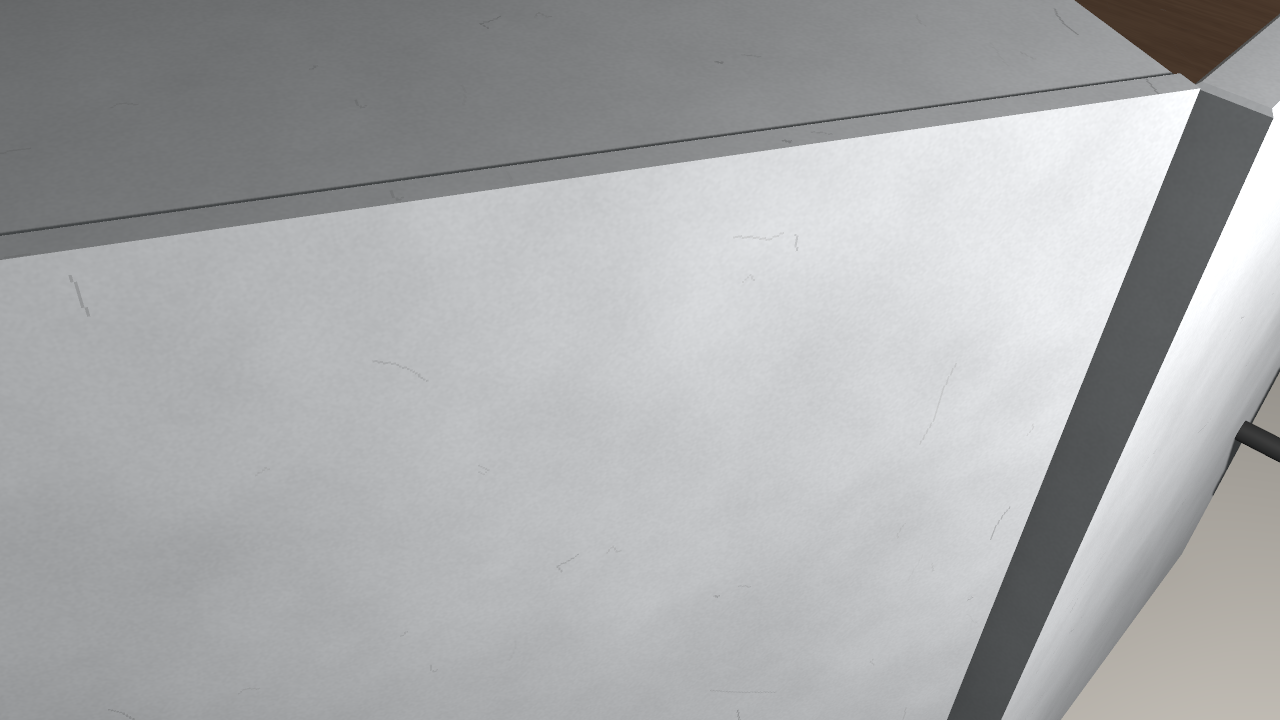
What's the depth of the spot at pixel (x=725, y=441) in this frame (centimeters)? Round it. 22 cm
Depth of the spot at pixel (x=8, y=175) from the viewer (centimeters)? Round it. 17 cm
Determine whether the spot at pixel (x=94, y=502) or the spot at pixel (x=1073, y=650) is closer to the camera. the spot at pixel (x=94, y=502)
